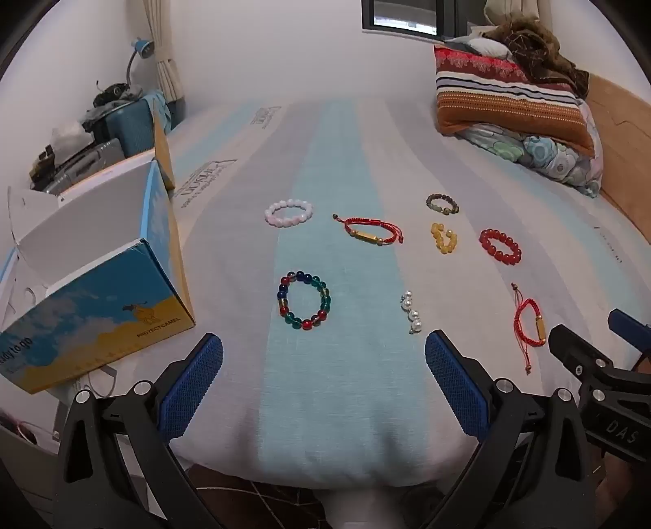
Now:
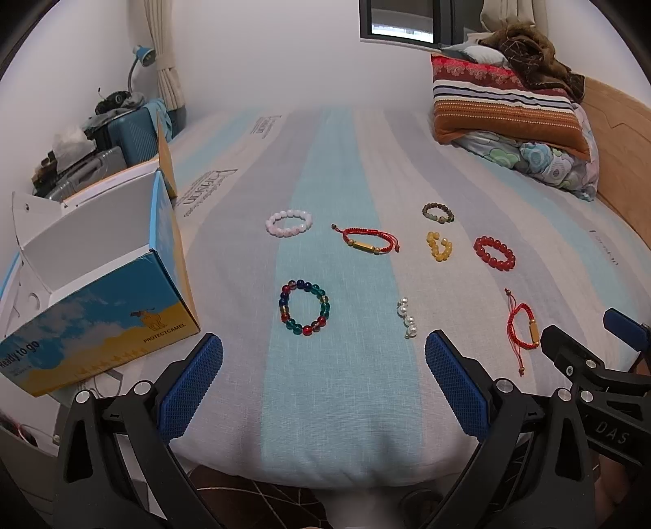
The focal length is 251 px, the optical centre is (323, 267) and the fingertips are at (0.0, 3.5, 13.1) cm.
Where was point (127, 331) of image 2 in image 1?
[121, 326]
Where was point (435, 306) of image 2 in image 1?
[441, 299]
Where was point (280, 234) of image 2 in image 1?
[279, 224]
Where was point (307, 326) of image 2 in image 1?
[306, 320]
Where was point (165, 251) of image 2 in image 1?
[159, 242]
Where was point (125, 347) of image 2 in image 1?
[119, 343]
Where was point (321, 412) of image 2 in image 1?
[322, 411]
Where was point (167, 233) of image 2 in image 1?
[162, 224]
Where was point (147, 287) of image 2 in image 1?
[139, 279]
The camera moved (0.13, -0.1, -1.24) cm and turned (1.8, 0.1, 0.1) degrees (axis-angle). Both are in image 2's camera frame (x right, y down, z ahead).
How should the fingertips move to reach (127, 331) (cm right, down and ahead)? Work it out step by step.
Match in image 1: (121, 326)
Lens distortion: too large to triangulate
Estimated depth ≈ 18.6 cm
Right of the camera ≈ -19.3 cm
Down from the camera ≈ 6.3 cm
From the fingertips = (right, down, depth) - fingertips = (-19.3, 6.3, 18.6) - (0.0, 3.5, 13.1) = (-19.3, 2.8, 5.5) cm
Between the fingers? no
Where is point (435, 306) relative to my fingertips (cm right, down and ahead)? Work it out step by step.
Match in image 1: (441, 299)
Lens distortion: small
Corrected for the turn = (441, 299) rotated by (-1.8, -0.1, -0.1) degrees = (441, 307)
Shift in x = 441 - 435 = 6 px, too small to triangulate
Estimated depth ≈ 26.6 cm
Right of the camera ≈ 13.0 cm
Down from the camera ≈ 4.4 cm
From the fingertips = (right, down, depth) - fingertips = (13.0, 4.4, 26.6) - (0.0, 3.5, 13.1) = (13.0, 0.9, 13.5) cm
Between the fingers? no
